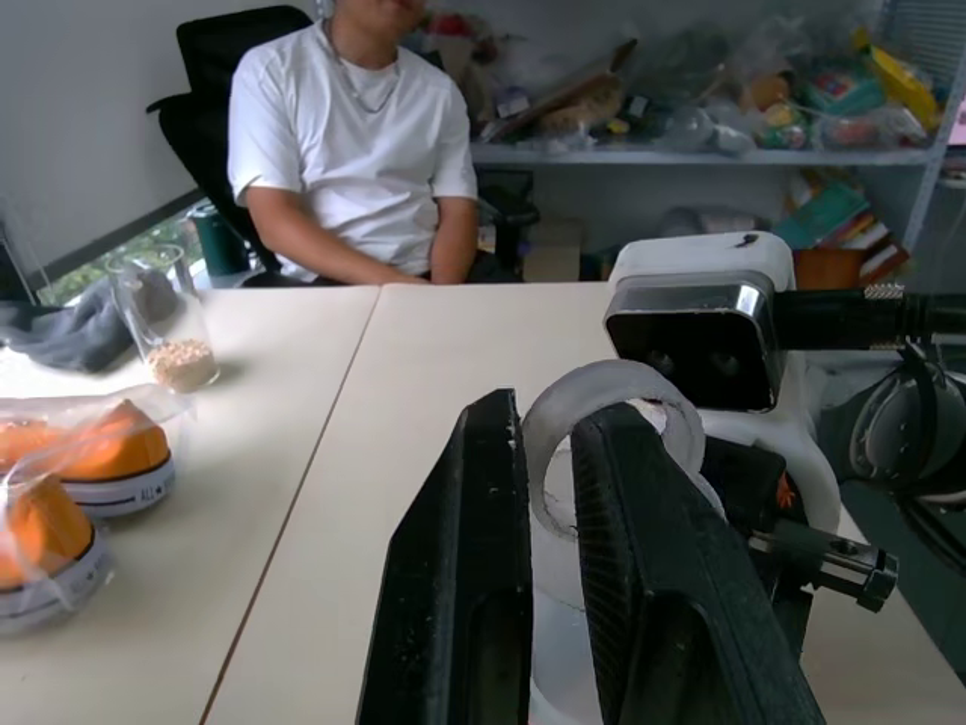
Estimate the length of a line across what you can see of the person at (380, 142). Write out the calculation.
True span ≈ 38.8 cm
Opposite edges: (228, 142), (470, 142)
Apparent span = 470 − 228 = 242 px
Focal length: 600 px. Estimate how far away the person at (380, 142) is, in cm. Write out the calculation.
Distance = focal length × true span ÷ apparent span = 600 × 38.8 ÷ 242 = 96.2 cm
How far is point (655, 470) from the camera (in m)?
0.07
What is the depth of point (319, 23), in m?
0.93
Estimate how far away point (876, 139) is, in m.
1.38
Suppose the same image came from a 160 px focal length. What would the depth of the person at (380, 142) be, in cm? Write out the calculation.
Distance = focal length × true span ÷ apparent span = 160 × 38.8 ÷ 242 = 25.7 cm
